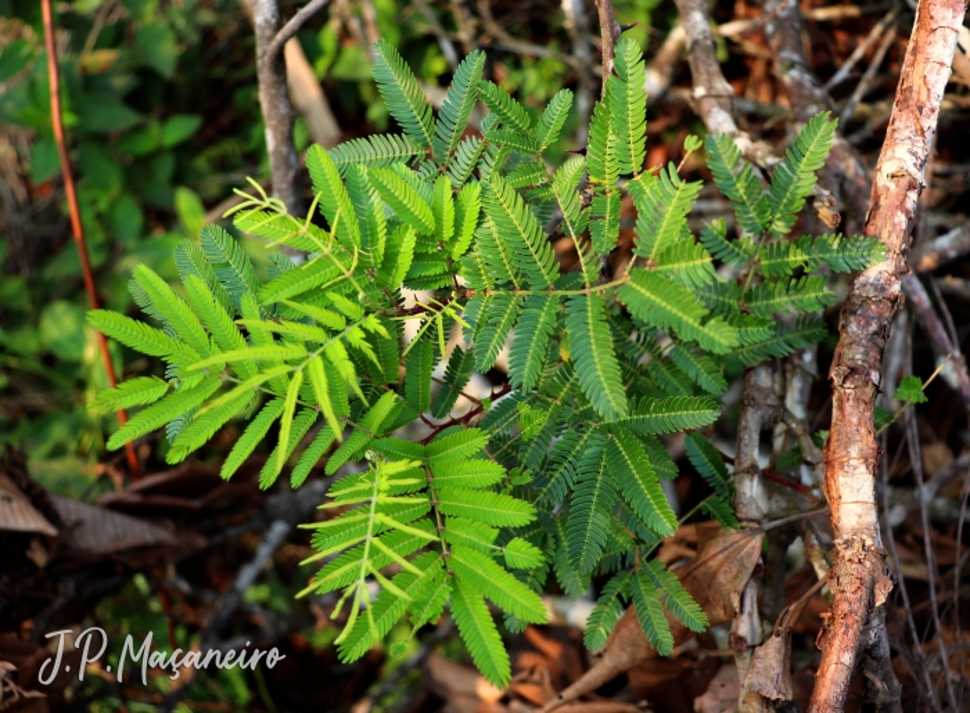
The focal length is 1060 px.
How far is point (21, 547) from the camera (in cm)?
43.3
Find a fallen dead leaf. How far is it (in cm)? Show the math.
Location: (460, 681)
Edges: (426, 665), (500, 699)
Apparent span = √((500 - 426)² + (699 - 665)²) = 81 px
Real span ≈ 3.7 cm
Distance = focal length · real span / apparent span = 1060 · 3.7 / 81 = 48.4 cm
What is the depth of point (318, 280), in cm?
30.6
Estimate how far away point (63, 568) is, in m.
0.441
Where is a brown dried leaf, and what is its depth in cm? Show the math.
Location: (107, 529)
Edges: (58, 514), (178, 543)
Apparent span = √((178 - 58)² + (543 - 514)²) = 123 px
Real span ≈ 5.3 cm
Distance = focal length · real span / apparent span = 1060 · 5.3 / 123 = 45.7 cm
